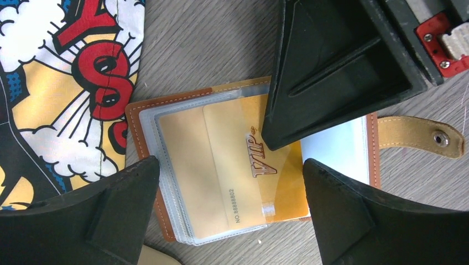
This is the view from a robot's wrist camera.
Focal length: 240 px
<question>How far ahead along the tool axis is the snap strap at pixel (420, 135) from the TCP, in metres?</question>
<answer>around 0.013 m</answer>
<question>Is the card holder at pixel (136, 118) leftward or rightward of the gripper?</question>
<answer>left</answer>
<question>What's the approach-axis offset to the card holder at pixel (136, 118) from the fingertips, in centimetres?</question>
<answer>around 2.0 cm</answer>
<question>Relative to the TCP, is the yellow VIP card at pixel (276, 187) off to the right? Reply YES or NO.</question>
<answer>YES</answer>
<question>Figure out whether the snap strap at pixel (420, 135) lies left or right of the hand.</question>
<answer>right</answer>
